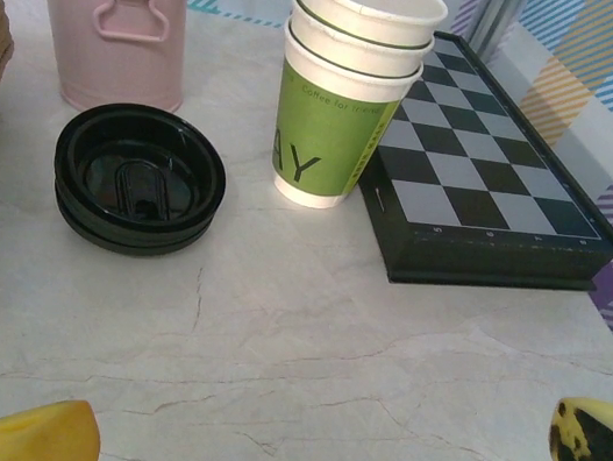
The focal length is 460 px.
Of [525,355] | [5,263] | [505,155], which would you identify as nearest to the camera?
[5,263]

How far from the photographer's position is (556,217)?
0.336 metres

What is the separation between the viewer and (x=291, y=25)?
0.884ft

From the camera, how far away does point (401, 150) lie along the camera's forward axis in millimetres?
346

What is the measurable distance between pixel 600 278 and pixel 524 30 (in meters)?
0.323

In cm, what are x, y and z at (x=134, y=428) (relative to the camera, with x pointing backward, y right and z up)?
(-20.1, -7.7, -8.9)

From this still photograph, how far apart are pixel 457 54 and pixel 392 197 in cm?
30.3

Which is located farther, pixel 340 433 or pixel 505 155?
pixel 505 155

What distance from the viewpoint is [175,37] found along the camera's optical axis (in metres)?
0.331

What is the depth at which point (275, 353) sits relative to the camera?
0.804ft

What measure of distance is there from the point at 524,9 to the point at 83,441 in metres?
0.649

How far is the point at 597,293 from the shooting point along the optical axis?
16.37 inches

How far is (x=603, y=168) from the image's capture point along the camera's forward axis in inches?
16.93

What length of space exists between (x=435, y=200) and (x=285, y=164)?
10.6 centimetres

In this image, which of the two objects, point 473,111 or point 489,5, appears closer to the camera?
point 473,111

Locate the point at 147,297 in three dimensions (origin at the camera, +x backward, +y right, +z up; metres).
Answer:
(-0.250, -0.087, -0.037)

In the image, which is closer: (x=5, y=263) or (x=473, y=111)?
(x=5, y=263)

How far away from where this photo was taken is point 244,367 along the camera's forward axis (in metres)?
0.235

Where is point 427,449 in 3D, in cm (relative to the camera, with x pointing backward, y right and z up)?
(-22.7, 6.2, -11.2)

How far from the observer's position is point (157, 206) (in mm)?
265

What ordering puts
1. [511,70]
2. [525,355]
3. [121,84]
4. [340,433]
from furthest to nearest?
[511,70] > [121,84] > [525,355] > [340,433]

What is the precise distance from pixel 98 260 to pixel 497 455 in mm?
243

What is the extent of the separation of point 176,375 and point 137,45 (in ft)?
0.724
